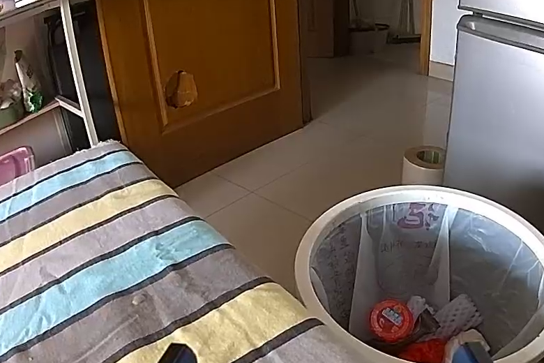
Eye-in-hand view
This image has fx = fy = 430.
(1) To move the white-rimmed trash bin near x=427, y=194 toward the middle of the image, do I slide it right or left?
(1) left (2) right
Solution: (1) left
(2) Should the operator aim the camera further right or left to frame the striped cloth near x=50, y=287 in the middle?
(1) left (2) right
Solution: (1) left
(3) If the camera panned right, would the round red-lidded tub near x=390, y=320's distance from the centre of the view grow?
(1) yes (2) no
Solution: (2) no
